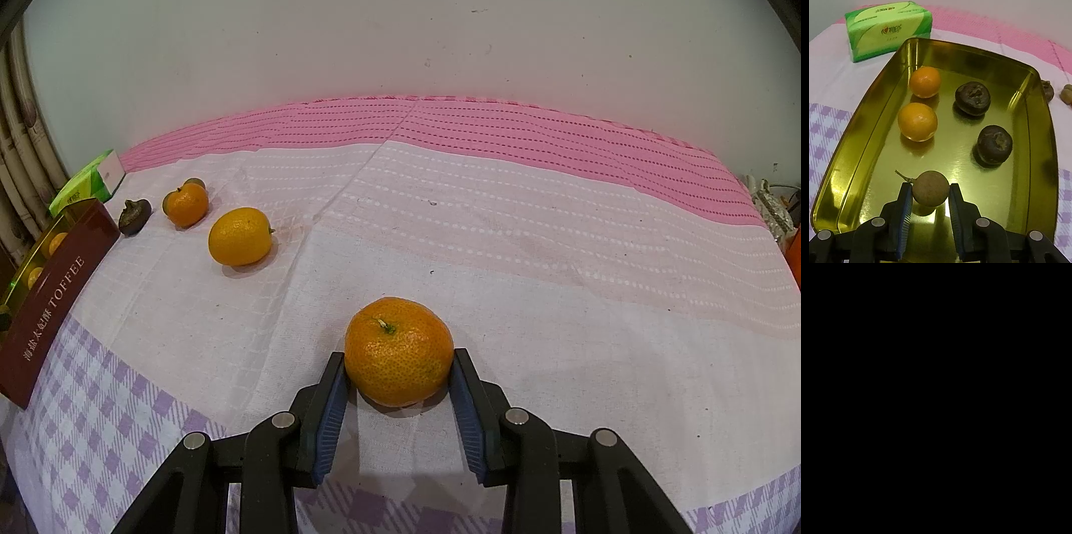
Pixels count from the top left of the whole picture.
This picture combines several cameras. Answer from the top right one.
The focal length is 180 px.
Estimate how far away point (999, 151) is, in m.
0.157
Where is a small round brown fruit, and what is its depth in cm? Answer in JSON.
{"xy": [930, 187], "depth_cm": 10.8}
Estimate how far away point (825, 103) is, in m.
0.203
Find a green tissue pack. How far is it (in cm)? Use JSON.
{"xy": [888, 29], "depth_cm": 22.1}
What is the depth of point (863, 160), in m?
0.165
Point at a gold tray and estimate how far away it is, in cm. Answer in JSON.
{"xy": [1042, 107], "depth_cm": 16.5}
